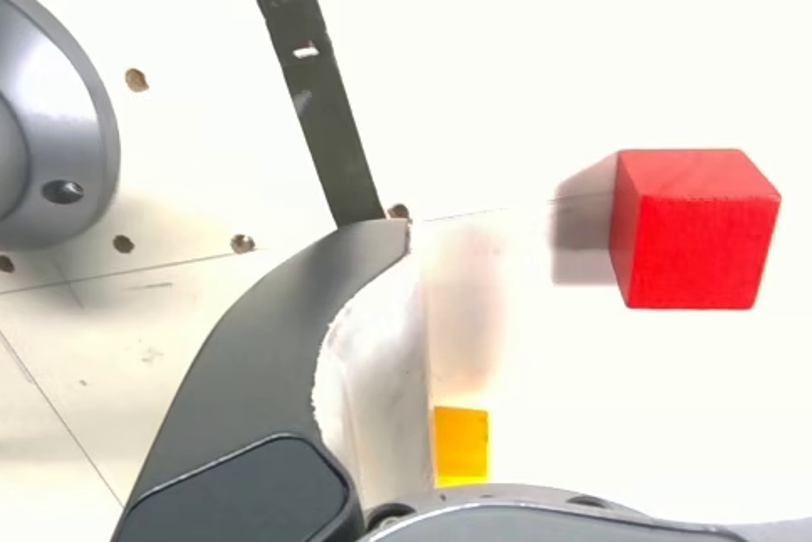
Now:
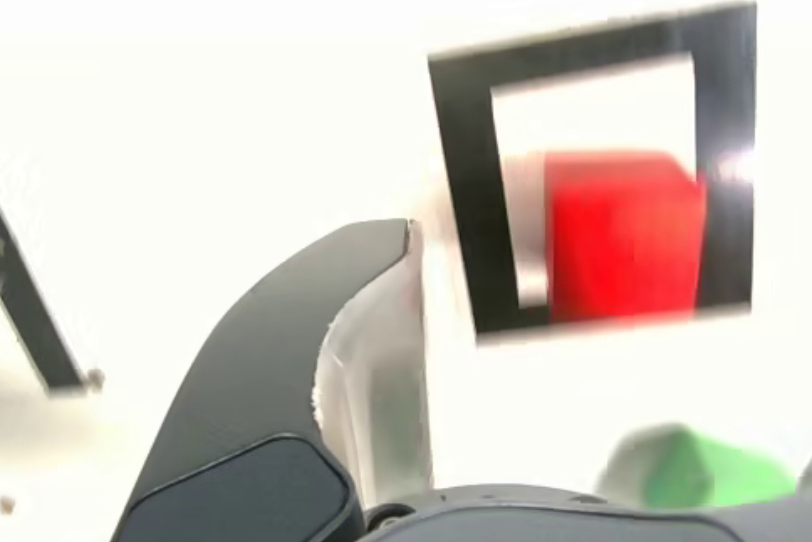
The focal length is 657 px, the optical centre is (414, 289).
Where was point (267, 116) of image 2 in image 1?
out of view
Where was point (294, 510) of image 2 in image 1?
on the gripper
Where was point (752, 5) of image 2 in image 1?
out of view
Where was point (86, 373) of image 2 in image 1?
[390, 205]
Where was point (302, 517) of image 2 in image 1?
on the gripper
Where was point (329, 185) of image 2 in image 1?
out of view
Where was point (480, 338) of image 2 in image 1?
out of view
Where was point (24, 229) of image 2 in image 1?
[346, 23]
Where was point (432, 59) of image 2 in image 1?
out of view
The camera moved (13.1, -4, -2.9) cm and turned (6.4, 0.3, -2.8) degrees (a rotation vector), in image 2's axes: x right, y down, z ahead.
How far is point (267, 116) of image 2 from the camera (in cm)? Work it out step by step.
In image 1: out of view, so can't triangulate
Depth ≈ 22.0 cm
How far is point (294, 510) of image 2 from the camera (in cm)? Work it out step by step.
In image 1: it moves with the camera, so can't triangulate
Depth ≈ 6.7 cm
